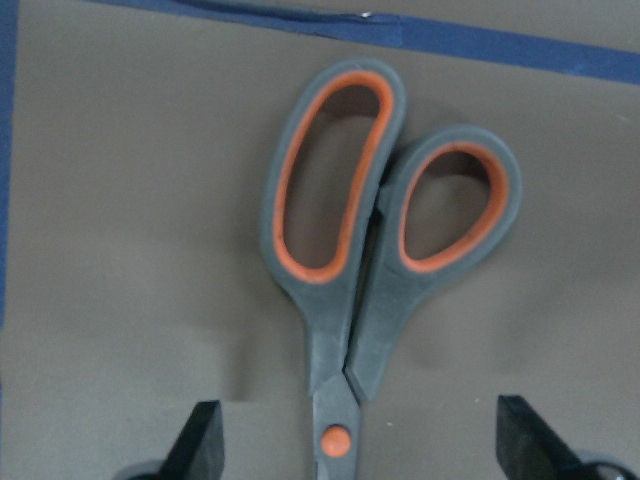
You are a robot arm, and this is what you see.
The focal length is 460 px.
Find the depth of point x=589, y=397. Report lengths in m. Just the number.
0.167
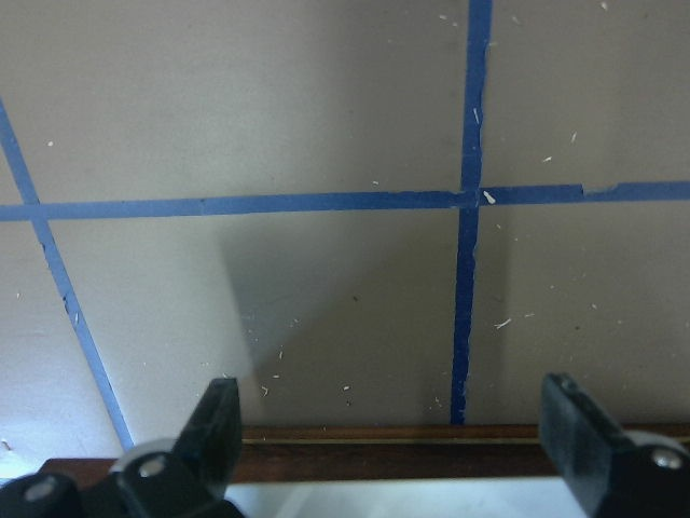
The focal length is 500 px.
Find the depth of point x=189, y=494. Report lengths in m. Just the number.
0.084
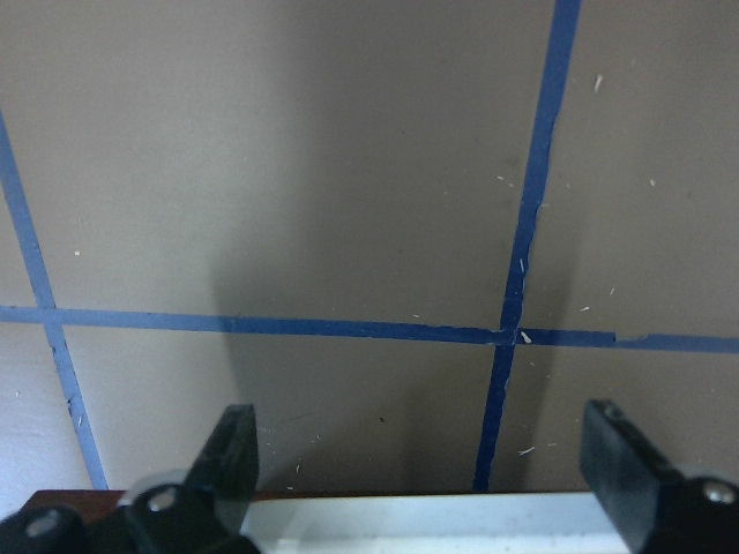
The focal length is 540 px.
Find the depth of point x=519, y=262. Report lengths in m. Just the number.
0.258
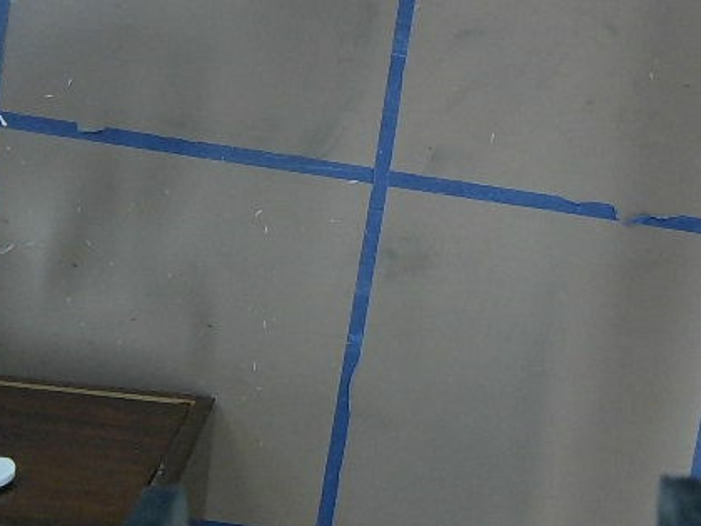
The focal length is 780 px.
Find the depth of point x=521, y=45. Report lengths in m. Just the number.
0.480
